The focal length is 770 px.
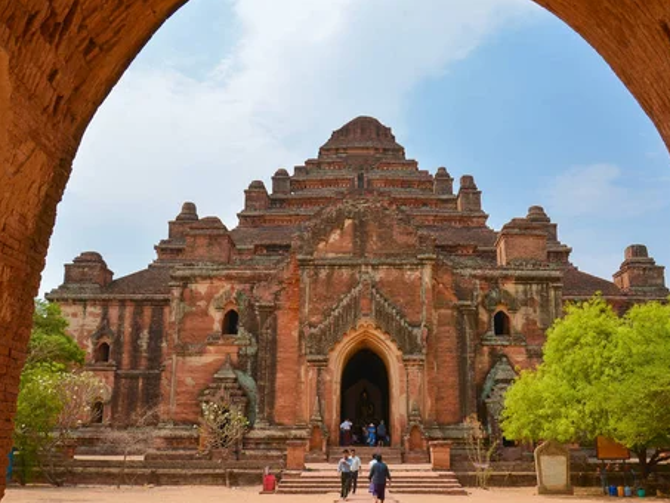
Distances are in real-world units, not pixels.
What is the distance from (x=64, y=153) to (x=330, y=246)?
893 inches

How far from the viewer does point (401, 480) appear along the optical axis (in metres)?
23.0

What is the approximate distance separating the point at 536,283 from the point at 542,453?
393 inches

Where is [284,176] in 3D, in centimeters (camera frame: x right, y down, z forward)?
(-290, -432, 4463)

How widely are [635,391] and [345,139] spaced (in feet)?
109

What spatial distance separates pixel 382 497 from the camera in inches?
685

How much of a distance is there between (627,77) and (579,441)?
1905 cm

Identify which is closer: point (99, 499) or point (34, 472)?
point (99, 499)

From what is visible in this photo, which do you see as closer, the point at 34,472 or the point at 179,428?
the point at 34,472

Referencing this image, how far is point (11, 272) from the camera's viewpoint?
22.1 feet

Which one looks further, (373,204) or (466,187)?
(466,187)

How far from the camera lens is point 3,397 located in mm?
6721

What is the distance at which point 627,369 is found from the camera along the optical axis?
20.9 metres

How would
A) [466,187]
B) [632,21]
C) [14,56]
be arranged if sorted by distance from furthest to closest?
[466,187] → [632,21] → [14,56]

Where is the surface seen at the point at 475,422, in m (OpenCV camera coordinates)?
(4.90, 5.95, 26.94)

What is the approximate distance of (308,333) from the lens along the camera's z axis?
28386 millimetres

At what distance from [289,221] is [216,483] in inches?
713

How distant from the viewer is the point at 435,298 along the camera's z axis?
29.5m

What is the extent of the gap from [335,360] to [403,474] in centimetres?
571

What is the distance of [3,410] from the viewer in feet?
22.1

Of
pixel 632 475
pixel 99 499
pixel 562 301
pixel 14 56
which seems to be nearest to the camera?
pixel 14 56

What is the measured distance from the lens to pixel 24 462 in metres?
25.1

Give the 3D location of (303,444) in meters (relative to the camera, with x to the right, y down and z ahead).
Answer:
(-0.97, 6.08, 24.53)
